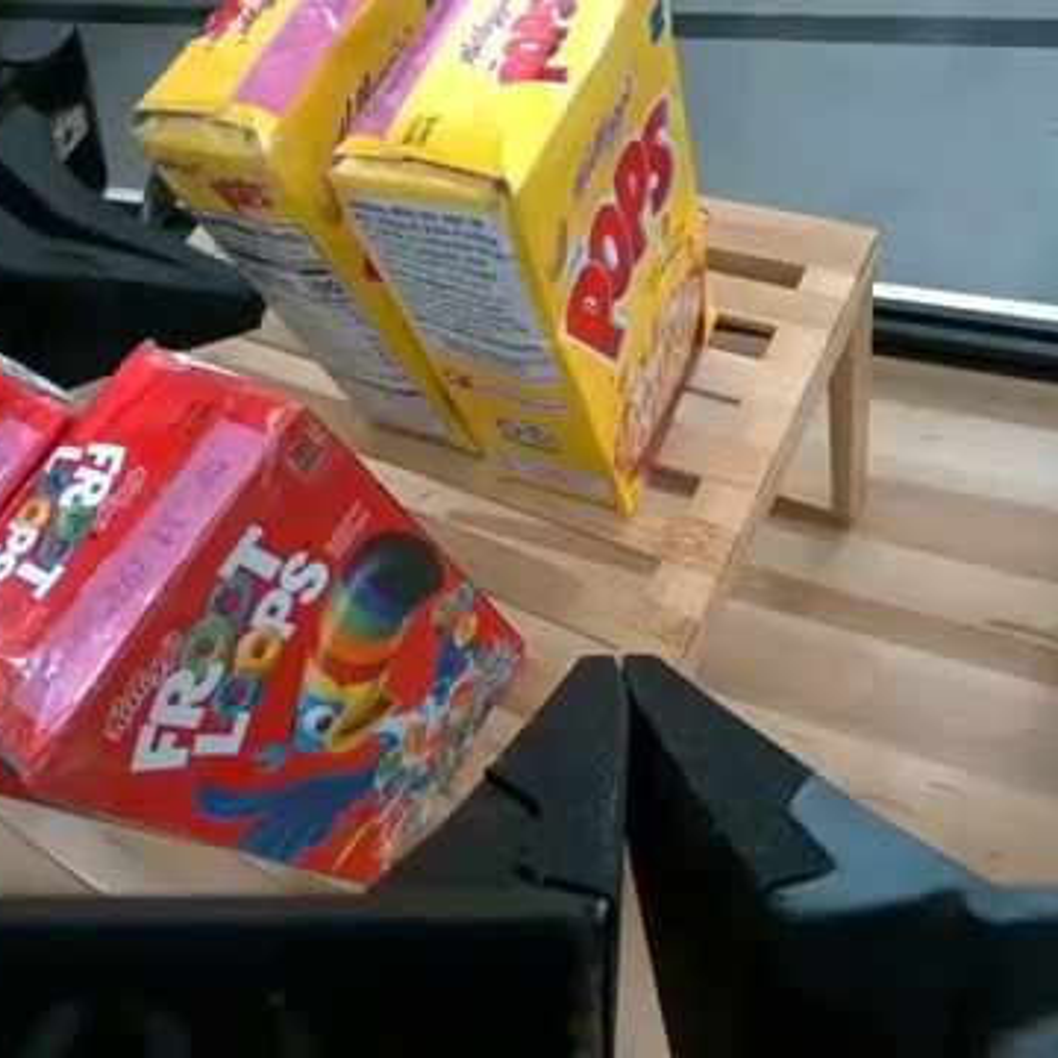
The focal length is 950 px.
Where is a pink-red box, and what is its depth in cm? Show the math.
Location: (168, 615)
Opposite edges: (104, 816), (369, 471)
Span in pixels = √((369 − 104)² + (816 − 471)²) = 435 px
Physical span ≈ 7.3 cm
Depth = focal length × physical span / span in pixels = 950 × 7.3 / 435 = 15.9 cm
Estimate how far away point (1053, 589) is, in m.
0.390
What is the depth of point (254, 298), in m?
0.253
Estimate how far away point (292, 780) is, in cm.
19.1
